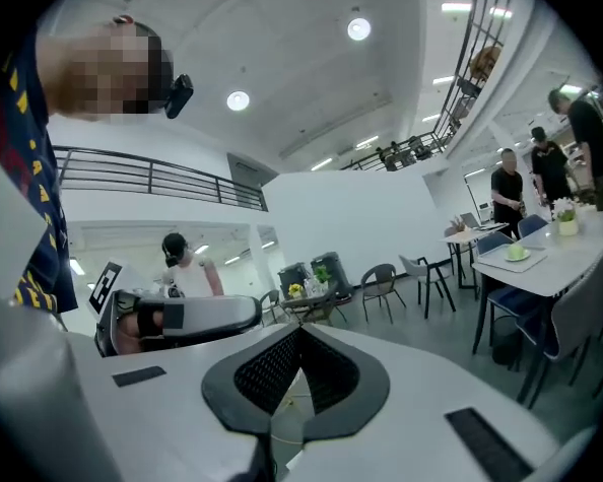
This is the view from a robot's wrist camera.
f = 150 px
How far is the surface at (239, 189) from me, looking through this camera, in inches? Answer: 158.0
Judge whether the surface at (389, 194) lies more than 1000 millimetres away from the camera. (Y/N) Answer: Y.
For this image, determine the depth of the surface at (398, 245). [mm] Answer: 2966
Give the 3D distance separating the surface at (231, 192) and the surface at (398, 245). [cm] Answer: 416.4
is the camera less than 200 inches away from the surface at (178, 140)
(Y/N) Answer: Y.
